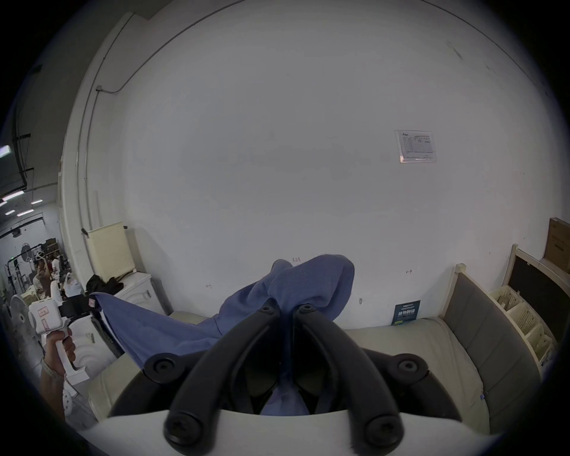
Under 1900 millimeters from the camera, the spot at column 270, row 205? Yes
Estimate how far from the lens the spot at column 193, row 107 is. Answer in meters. 0.789
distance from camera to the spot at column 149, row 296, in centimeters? 103.2
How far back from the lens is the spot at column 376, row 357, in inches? 2.0
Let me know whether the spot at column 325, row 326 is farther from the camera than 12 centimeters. No
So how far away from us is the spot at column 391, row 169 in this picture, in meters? 0.650
